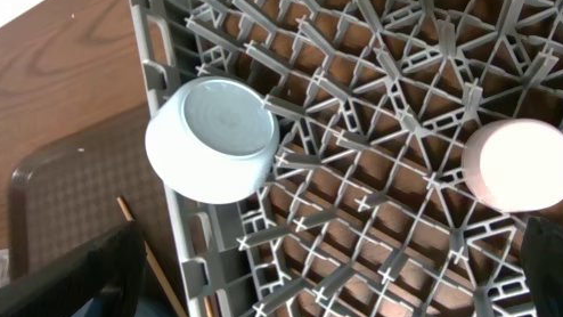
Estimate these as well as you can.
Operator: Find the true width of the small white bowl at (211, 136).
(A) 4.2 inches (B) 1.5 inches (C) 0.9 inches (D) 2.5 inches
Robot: (A)
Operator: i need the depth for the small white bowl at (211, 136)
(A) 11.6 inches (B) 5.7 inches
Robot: (A)
